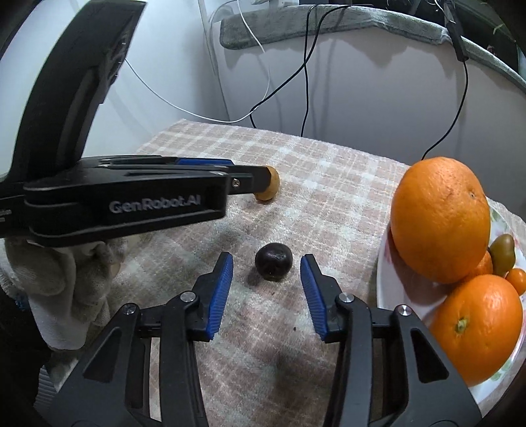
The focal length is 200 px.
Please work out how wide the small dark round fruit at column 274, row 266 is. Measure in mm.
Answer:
26 mm
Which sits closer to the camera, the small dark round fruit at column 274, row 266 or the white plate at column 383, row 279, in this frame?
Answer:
The white plate
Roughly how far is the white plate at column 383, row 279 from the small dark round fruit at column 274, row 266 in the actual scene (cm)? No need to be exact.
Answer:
7 cm
